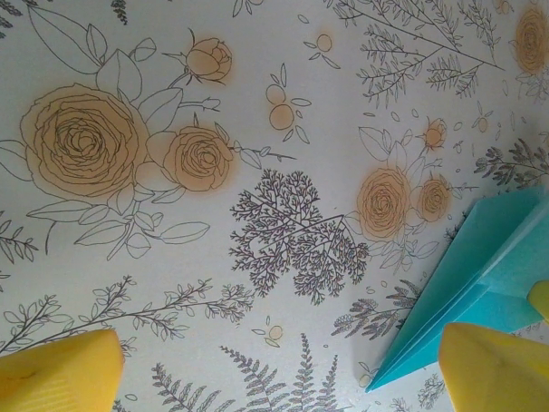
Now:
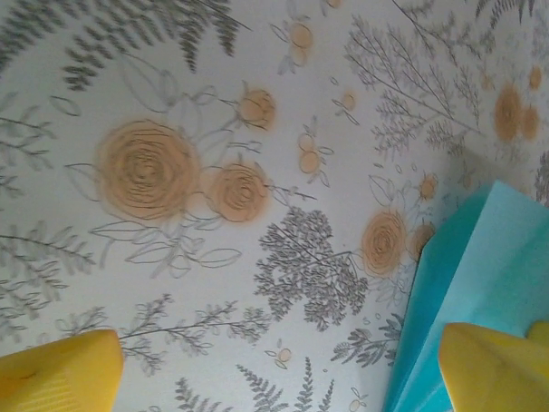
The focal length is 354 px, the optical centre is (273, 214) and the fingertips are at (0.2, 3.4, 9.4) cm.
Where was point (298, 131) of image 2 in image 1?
[264, 82]
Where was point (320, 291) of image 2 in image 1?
[310, 261]
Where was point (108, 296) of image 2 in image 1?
[58, 283]
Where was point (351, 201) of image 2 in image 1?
[339, 157]
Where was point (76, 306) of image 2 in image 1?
[23, 296]
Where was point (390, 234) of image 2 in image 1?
[391, 192]
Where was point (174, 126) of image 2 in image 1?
[110, 89]
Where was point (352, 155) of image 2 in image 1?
[335, 105]
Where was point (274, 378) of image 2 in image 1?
[265, 358]
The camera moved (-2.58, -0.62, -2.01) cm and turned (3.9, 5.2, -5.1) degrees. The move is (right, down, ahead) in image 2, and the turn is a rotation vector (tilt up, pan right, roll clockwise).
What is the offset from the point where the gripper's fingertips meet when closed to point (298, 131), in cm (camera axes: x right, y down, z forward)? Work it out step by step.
Same point in image 1: (264, 82)
Lens distortion: small
With the camera's turn undone = (264, 82) rotated by (-3.9, -5.2, 5.1) degrees = (243, 107)
Parallax in x = 243 - 298 = -55 px
Pixels from centre = 243 - 273 = -30 px
Depth = (focal length · move right - pixels from centre · move ahead) / parallax = (354 · (-2.58) - (-30) · (-2.01)) / (-55) = (-913.32 - 60.3) / (-55) = -973.62 / (-55) = 17.7 cm
Right of the camera = (x - centre x) · depth / focal length = (298 - 273) · 17.7 / 354 = 1.2 cm
Down from the camera = (y - centre y) · depth / focal length = (131 - 214) · 17.7 / 354 = -4.1 cm
Offset = (right, down, depth) - fingertips = (1.2, -4.1, 17.7) - (0.2, 3.4, 9.4) = (1.0, -7.5, 8.3) cm
Between the fingers? no
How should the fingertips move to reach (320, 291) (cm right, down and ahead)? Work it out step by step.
Same point in image 1: (310, 261)
Lens distortion: small
With the camera's turn undone = (310, 261) rotated by (-3.9, -5.2, 5.1) degrees = (273, 287)
Parallax in x = 273 - 320 = -47 px
Pixels from centre = 273 - 273 = 0 px
Depth = (focal length · move right - pixels from centre · move ahead) / parallax = (354 · (-2.58) - 0 · (-2.01)) / (-47) = (-913.32 - 0) / (-47) = -913.32 / (-47) = 19.4 cm
Right of the camera = (x - centre x) · depth / focal length = (320 - 273) · 19.4 / 354 = 2.6 cm
Down from the camera = (y - centre y) · depth / focal length = (291 - 214) · 19.4 / 354 = 4.2 cm
Offset = (right, down, depth) - fingertips = (2.6, 4.2, 19.4) - (0.2, 3.4, 9.4) = (2.4, 0.8, 10.0) cm
Between the fingers? no
